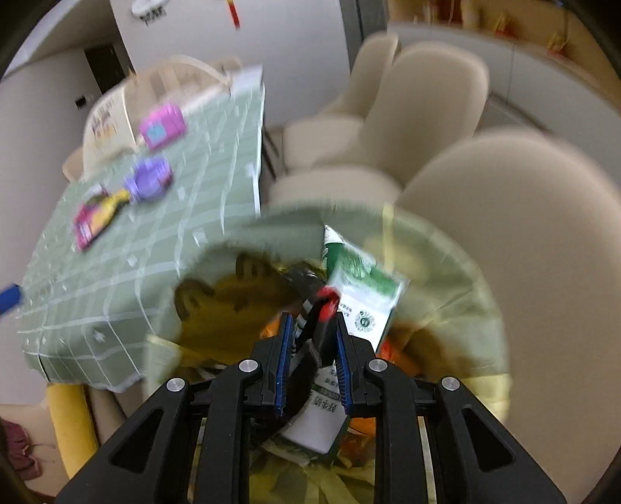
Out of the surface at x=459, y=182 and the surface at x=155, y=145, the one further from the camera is the surface at x=155, y=145.
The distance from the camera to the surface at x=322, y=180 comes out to 30 in.
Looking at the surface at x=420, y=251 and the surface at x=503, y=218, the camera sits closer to the surface at x=503, y=218.
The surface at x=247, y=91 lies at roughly 22 in from the camera.
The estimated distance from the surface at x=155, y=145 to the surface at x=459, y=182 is 22 in.
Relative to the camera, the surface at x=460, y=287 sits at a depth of 6 in.
